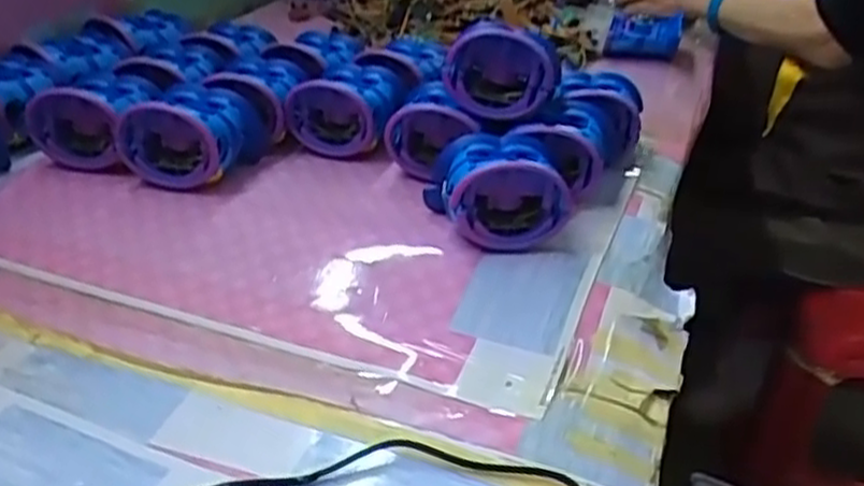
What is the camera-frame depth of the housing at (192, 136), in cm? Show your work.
Edges: (126, 165), (254, 106)
Real span across the view ≈ 11.2 cm
Apparent span = √((254 - 126)² + (165 - 106)²) = 141 px
Focal length ≈ 830 px
Depth = focal length · real span / apparent span = 830 · 11.2 / 141 = 65.9 cm
